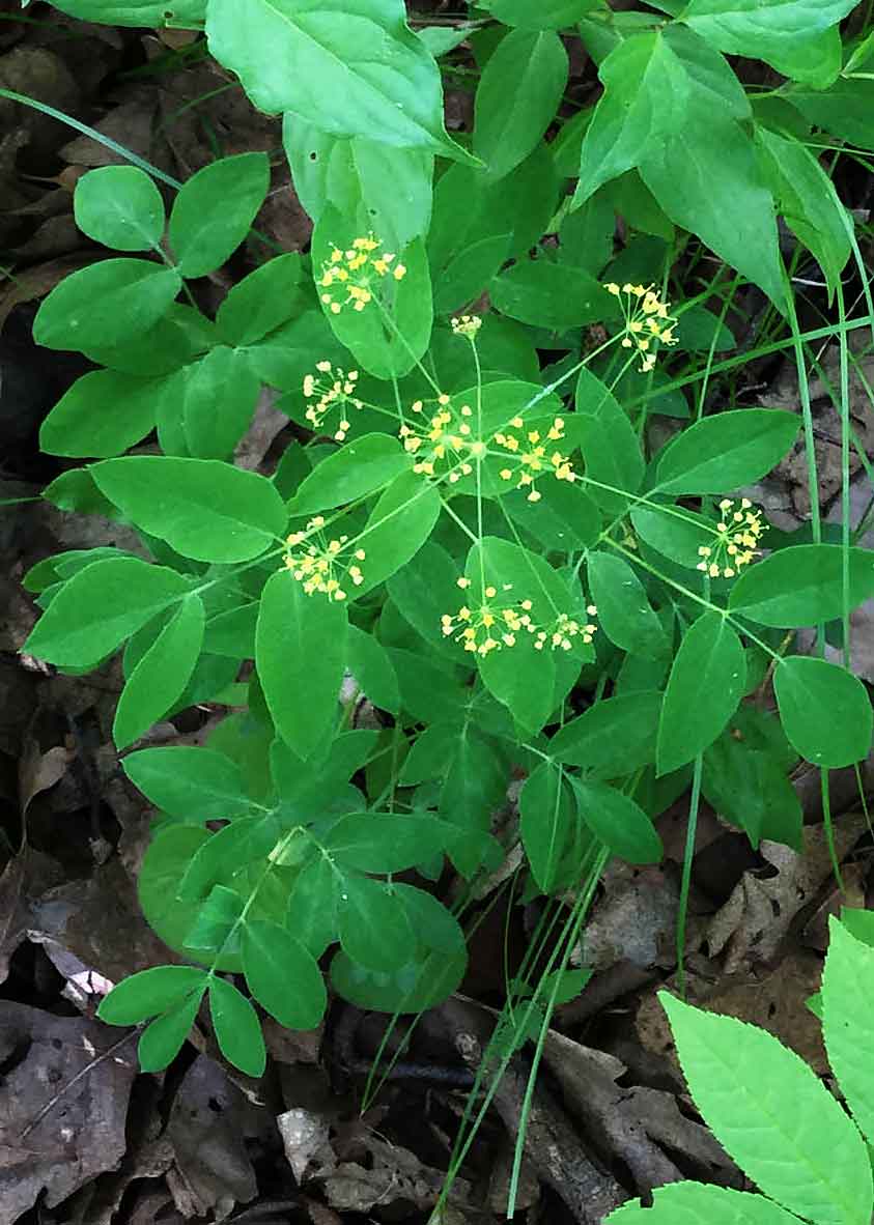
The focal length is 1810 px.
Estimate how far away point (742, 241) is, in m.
0.279
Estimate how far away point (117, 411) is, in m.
0.311
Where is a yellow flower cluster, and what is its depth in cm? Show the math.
Position in the image: (510, 625)
Opposite edges: (441, 620), (593, 631)
Span in pixels = √((593 - 441)² + (631 - 620)²) = 152 px
Actual span ≈ 2.3 cm
Depth = focal length × actual span / span in pixels = 1810 × 2.3 / 152 = 27.4 cm
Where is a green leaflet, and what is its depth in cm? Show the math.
Position in the image: (196, 505)
Opposite edges: (91, 471), (282, 530)
Span in pixels = √((282 - 91)² + (530 - 471)²) = 200 px
Actual span ≈ 2.9 cm
Depth = focal length × actual span / span in pixels = 1810 × 2.9 / 200 = 26.2 cm
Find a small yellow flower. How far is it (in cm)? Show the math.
Position in the image: (732, 540)
Opposite edges: (712, 577), (752, 504)
Span in pixels = √((752 - 712)² + (577 - 504)²) = 83 px
Actual span ≈ 1.3 cm
Depth = focal length × actual span / span in pixels = 1810 × 1.3 / 83 = 28.3 cm
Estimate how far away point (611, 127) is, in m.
0.258
